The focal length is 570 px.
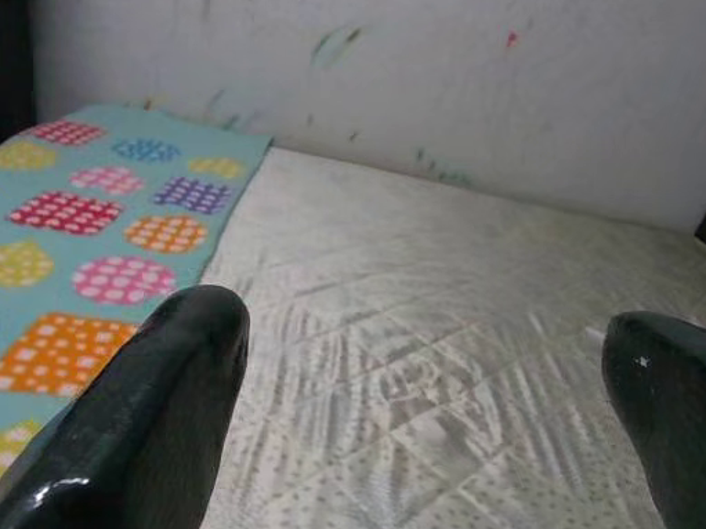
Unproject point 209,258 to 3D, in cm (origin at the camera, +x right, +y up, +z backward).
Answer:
(-22.2, 0.7, -89.2)

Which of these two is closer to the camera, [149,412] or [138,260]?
[149,412]

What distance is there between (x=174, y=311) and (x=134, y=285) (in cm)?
74.7

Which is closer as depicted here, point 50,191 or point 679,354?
point 679,354

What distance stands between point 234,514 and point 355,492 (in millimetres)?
119

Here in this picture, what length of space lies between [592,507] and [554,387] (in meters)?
0.207

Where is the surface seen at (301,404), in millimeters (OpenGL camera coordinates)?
(-57, -162, -644)

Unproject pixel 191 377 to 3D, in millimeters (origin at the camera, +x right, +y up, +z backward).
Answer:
(-21, -15, -75)

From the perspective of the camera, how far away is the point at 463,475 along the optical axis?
58.9cm

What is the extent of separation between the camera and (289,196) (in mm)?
1177

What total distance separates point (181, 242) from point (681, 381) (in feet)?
2.942

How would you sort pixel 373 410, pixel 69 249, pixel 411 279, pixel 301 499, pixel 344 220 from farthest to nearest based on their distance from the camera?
pixel 344 220
pixel 411 279
pixel 69 249
pixel 373 410
pixel 301 499

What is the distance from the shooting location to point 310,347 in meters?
0.741

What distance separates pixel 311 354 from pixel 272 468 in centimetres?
19.5

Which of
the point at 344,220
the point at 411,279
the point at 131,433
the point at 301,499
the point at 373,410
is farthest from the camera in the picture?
the point at 344,220

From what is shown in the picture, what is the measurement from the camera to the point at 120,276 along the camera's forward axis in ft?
2.605

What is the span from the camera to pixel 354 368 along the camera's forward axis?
720mm

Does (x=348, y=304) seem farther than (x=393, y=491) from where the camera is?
Yes

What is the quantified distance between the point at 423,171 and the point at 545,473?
3.325ft

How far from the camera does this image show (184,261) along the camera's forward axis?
86.5cm

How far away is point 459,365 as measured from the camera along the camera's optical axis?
2.510 ft

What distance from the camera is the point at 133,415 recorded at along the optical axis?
2.54 inches

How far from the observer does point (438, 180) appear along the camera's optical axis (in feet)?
4.950
